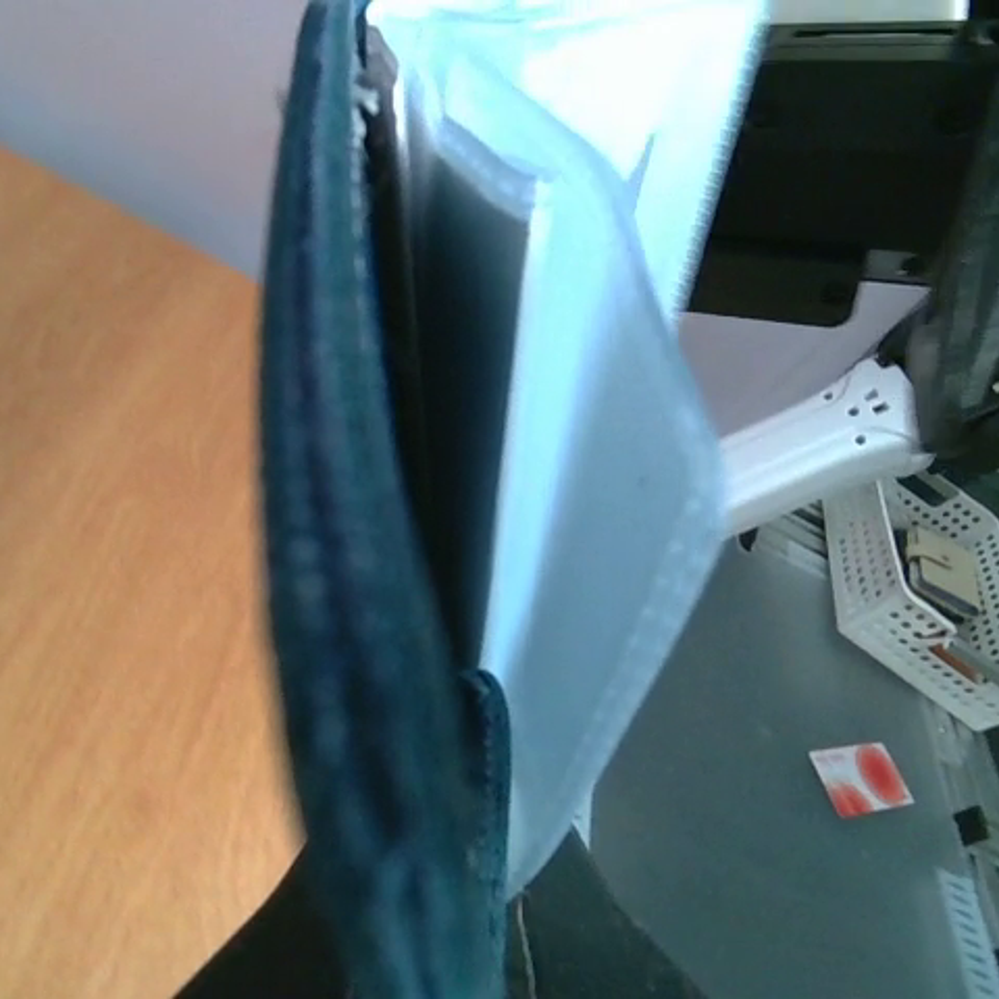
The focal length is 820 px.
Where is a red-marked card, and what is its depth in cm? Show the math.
Location: (858, 775)
Opposite edges: (854, 746), (869, 811)
Span in pixels = √((869 - 854)² + (811 - 746)²) = 67 px
Actual span ≈ 5.5 cm
Distance from the camera = focal length × actual span / span in pixels = 820 × 5.5 / 67 = 67.3 cm
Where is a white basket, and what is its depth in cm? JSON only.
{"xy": [887, 623], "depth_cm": 76.3}
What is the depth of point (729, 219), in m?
0.21
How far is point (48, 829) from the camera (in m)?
0.40
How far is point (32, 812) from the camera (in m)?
0.40
